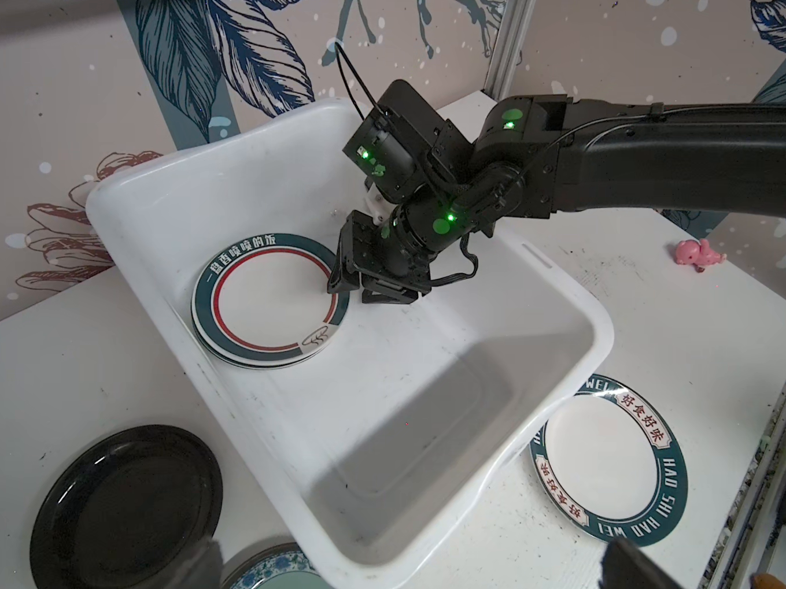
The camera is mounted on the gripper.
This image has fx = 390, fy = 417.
Query: To line up with the plastic bin at 372,435, should the gripper slide right or left?
A: left
B: right
Result: A
Query: State whether the gripper appears to the left or right of the black plate at 133,503 in the photo.
A: right
B: left
Result: A
